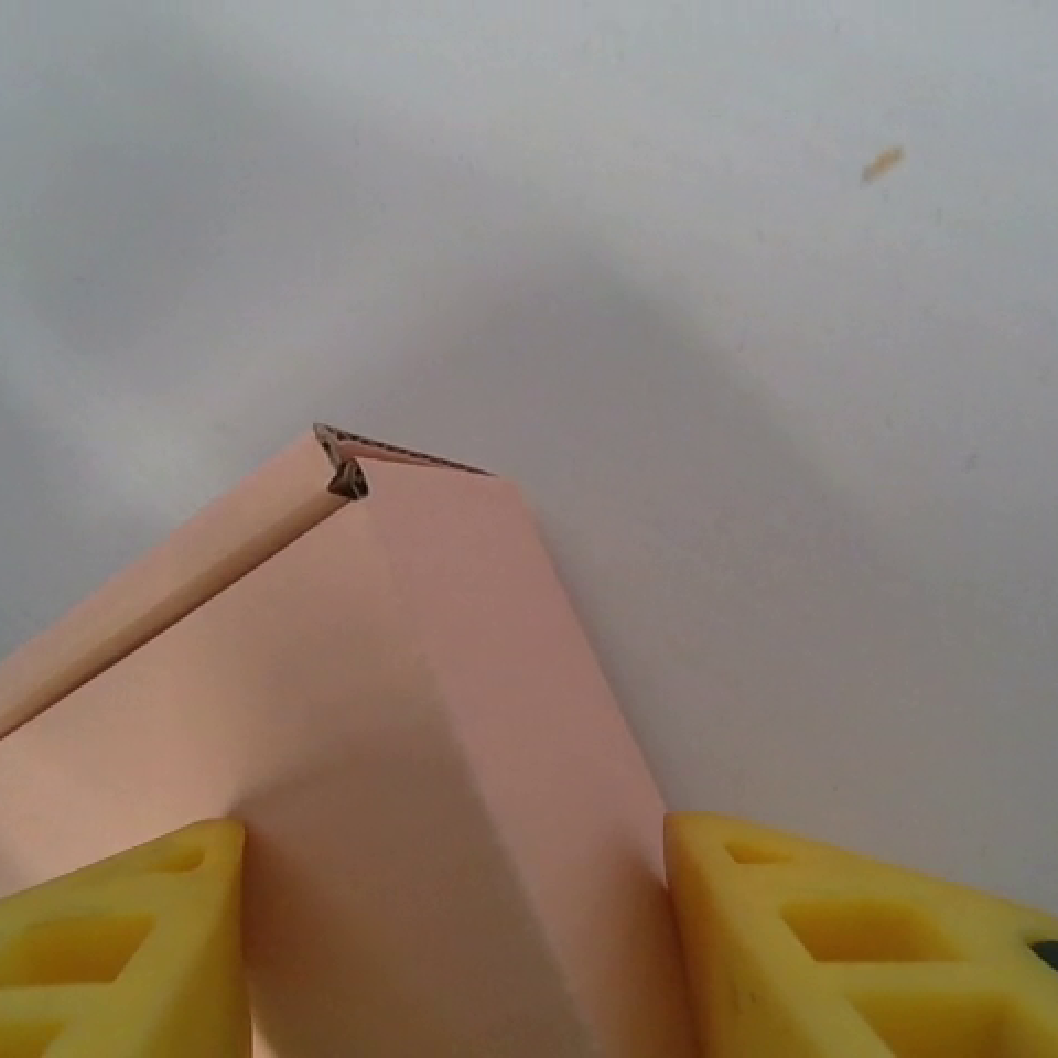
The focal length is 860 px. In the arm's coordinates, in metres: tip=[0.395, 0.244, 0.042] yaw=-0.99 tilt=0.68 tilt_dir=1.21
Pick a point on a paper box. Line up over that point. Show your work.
Paper box: at (411, 752)
Going straight down, the gripper lands at: (465, 854)
Error right in the picture ≈ 0.002 m
Error up in the picture ≈ 0.013 m
Picture right, in the arm's axes = (cos(yaw), sin(yaw)) = (cos(-0.99), sin(-0.99)) = (0.549, -0.836)
Picture up, in the arm's axes = (-sin(yaw), cos(yaw)) = (0.836, 0.549)
Move = error right × picture right + error up × picture up = 0.002 × (0.549, -0.836) + 0.013 × (0.836, 0.549) = (0.012, 0.005) m
Target = tip + move = (0.395, 0.244) + (0.012, 0.005) = (0.407, 0.249) m
Length of the move = √(0.012² + 0.005²) = 0.013 m
Lined up before moving (within 0.02 m)? 0.013 < 0.02, so yes
